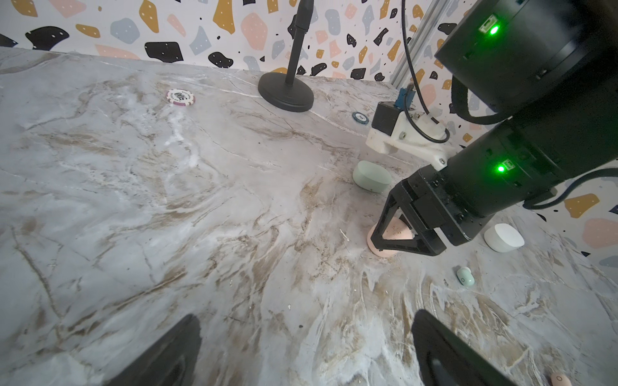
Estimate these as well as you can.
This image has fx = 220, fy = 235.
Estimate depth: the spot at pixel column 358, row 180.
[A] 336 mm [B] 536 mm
[A]
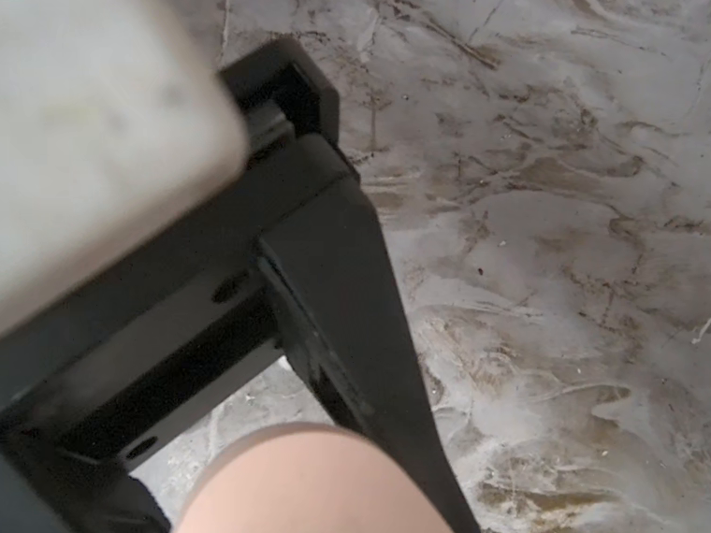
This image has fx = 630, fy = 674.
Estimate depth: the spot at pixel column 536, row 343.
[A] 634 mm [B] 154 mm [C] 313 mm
[C]
